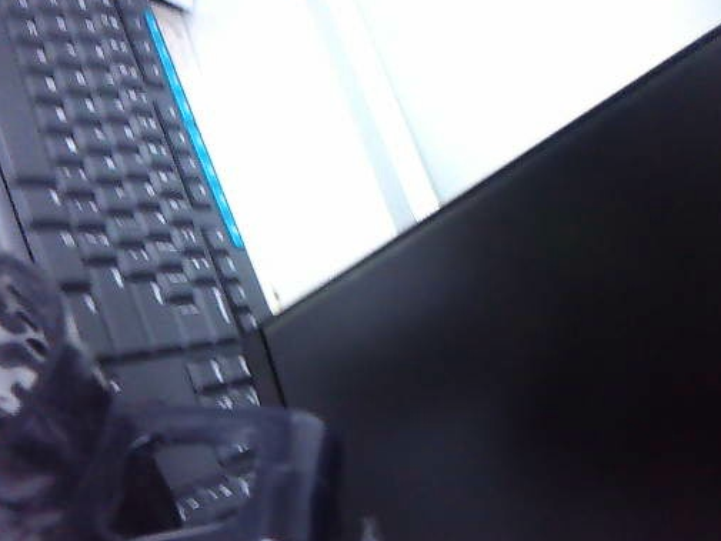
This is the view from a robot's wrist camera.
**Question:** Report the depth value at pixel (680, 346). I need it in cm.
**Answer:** 17.8

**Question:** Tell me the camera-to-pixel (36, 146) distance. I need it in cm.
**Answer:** 35.3

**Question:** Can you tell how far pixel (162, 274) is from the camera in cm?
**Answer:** 36.7

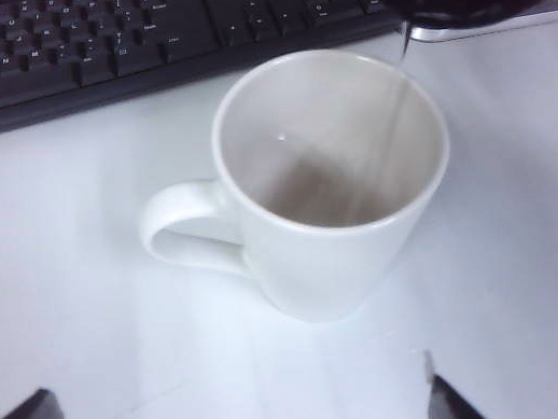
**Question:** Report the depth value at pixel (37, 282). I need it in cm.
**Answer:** 28.2

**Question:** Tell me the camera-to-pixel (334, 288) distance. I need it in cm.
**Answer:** 21.1

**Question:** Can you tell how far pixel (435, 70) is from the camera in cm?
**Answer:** 35.1

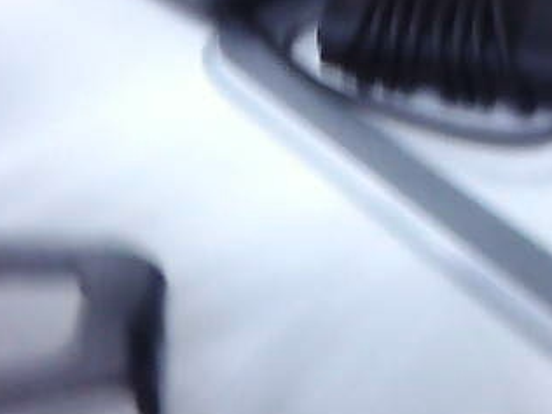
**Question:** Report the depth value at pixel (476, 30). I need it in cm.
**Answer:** 22.7

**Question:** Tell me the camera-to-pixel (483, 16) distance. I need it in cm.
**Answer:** 22.8

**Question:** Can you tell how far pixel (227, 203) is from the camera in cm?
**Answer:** 22.3

